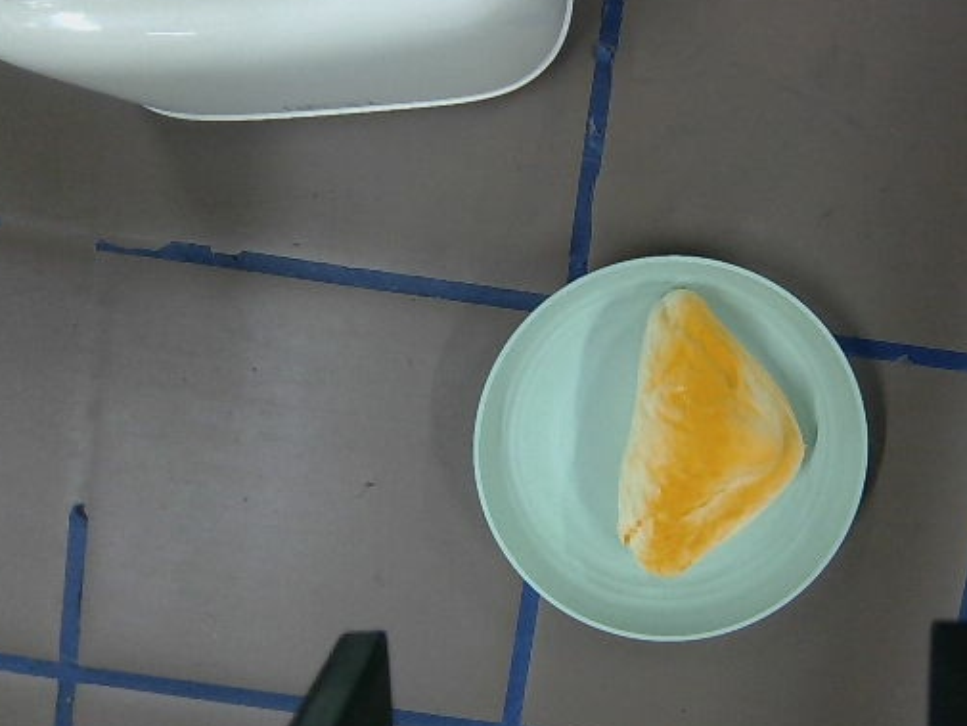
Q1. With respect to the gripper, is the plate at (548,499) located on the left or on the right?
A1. Looks like left.

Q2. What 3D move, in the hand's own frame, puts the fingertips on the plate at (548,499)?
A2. Move 3.4 centimeters left, 6.3 centimeters down and 30.5 centimeters forward.

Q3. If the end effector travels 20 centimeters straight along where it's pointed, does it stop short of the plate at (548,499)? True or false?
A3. true

